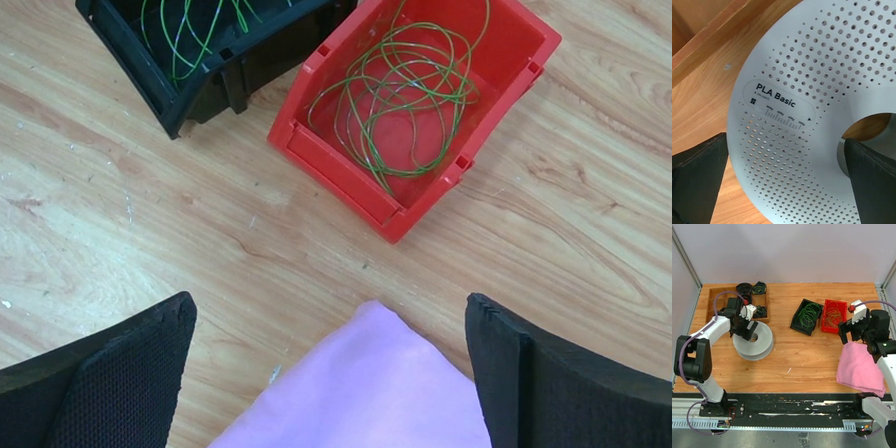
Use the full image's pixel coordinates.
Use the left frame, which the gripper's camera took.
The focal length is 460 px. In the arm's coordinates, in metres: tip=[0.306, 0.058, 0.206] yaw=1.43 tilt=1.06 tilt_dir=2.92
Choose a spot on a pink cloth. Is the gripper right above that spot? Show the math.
Pink cloth: pixel (371, 428)
Spot straight below the gripper: (302, 319)
Error right in the picture ≈ 0.045 m
Error up in the picture ≈ -0.072 m
Picture right, in the arm's axes = (cos(yaw), sin(yaw)) = (cos(1.43), sin(1.43)) = (0.140, 0.990)
Picture up, in the arm's axes = (-sin(yaw), cos(yaw)) = (-0.990, 0.140)
Move = error right × picture right + error up × picture up = 0.045 × (0.140, 0.990) + (-0.072) × (-0.990, 0.140) = (0.078, 0.034) m
Target = tip + move = (0.306, 0.058) + (0.078, 0.034) = (0.384, 0.092) m
Distance to move = √(0.078² + 0.034²) = 0.085 m
Lined up (within 0.02 m)? 0.085 ≥ 0.02, so no
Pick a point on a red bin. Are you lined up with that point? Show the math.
Red bin: pixel (349, 173)
Spot straight below the gripper: (302, 319)
Error right in the picture ≈ 0.029 m
Error up in the picture ≈ 0.098 m
Picture right, in the arm's axes = (cos(yaw), sin(yaw)) = (cos(1.43), sin(1.43)) = (0.140, 0.990)
Picture up, in the arm's axes = (-sin(yaw), cos(yaw)) = (-0.990, 0.140)
Move = error right × picture right + error up × picture up = 0.029 × (0.140, 0.990) + 0.098 × (-0.990, 0.140) = (-0.093, 0.042) m
Target = tip + move = (0.306, 0.058) + (-0.093, 0.042) = (0.213, 0.100) m
Distance to move = √((-0.093)² + 0.042²) = 0.102 m
Lined up (within 0.02 m)? 0.102 ≥ 0.02, so no
